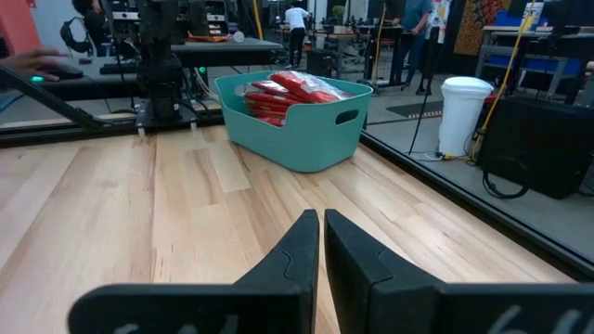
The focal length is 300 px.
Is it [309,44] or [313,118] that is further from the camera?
[309,44]

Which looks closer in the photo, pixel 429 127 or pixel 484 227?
pixel 484 227

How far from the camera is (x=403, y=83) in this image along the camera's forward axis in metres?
4.391

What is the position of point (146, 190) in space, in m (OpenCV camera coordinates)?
(-0.215, 0.031, 0.431)

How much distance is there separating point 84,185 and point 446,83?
250.4cm

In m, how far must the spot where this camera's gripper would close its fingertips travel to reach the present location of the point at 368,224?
0.275

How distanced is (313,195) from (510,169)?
7.172 ft

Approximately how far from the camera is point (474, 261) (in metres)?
0.313

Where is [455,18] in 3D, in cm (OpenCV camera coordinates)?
(252.7, -239.4, 475.5)

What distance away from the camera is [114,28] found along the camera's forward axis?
455 mm

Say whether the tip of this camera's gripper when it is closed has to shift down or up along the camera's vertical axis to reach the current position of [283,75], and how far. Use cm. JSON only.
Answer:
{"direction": "up", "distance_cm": 18.6}

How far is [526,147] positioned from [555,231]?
1.917 ft

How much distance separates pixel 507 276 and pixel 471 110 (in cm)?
233.6

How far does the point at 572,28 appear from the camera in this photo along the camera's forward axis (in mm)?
2087

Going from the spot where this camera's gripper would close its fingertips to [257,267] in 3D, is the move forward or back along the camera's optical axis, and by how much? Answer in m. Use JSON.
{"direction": "back", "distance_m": 0.045}

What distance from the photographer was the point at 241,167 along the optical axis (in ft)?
1.652

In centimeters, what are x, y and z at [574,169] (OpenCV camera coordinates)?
(174.2, 0.4, 187.6)

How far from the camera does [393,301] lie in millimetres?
51

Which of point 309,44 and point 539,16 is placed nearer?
point 539,16

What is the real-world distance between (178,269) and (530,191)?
243.3cm

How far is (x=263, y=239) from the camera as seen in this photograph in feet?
1.108

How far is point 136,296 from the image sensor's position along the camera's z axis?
1.38 inches

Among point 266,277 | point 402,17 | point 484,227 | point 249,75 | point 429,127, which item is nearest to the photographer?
point 266,277

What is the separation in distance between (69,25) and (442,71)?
549.5 centimetres

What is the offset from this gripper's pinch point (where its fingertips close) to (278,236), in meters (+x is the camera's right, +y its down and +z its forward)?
(-0.030, 0.058, 0.236)

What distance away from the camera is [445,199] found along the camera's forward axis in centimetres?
42.2

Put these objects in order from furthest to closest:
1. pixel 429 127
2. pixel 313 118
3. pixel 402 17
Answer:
pixel 402 17 → pixel 429 127 → pixel 313 118
